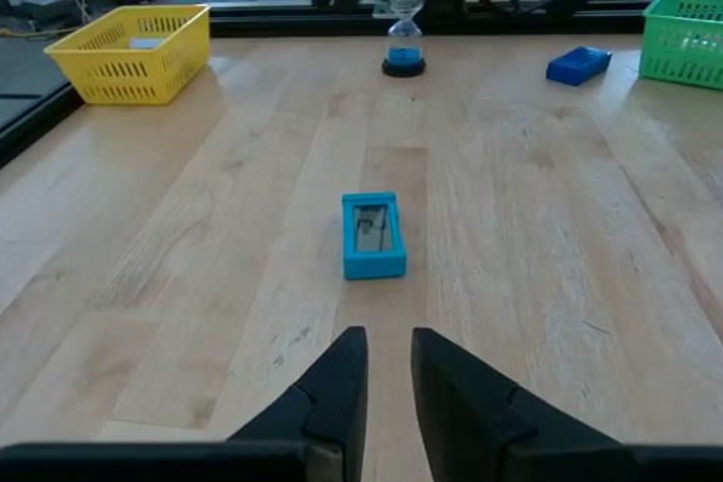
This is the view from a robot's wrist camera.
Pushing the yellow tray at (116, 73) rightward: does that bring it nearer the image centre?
yes
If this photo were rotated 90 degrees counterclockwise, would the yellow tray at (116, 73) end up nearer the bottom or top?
bottom
